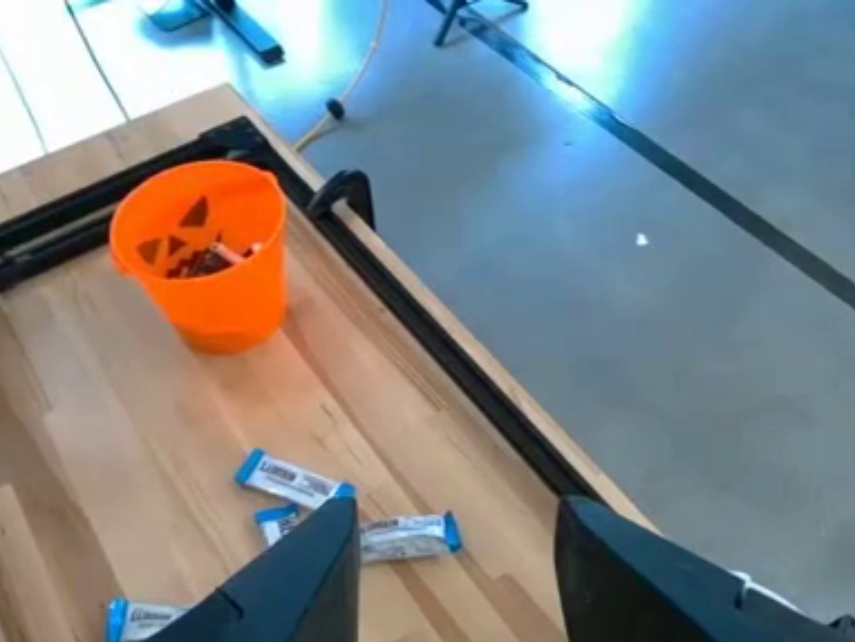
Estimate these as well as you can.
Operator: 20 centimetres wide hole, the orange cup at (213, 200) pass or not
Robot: yes
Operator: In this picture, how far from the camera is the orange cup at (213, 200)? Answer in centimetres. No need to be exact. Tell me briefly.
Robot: 67 centimetres from the camera.
